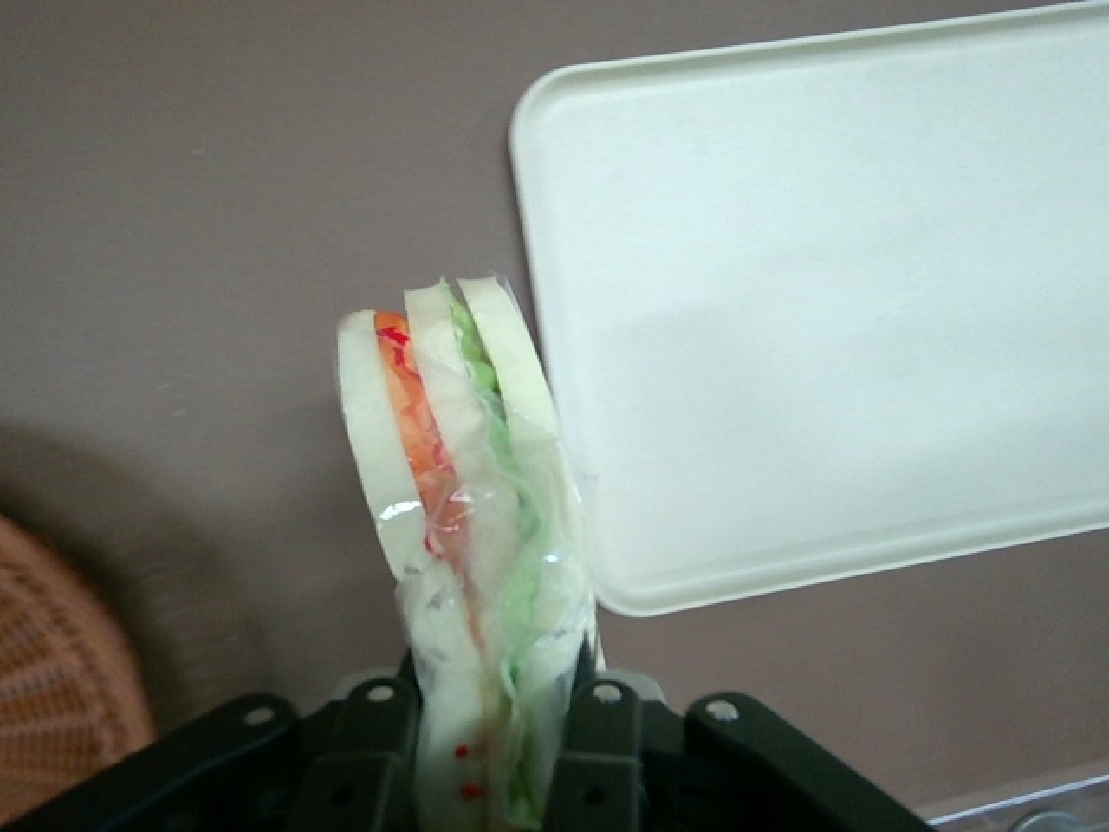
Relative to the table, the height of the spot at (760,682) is 0.0 cm.
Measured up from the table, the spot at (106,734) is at 5.8 cm.
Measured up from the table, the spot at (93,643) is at 5.8 cm.
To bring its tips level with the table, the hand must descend 17.3 cm.
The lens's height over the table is 33.1 cm.
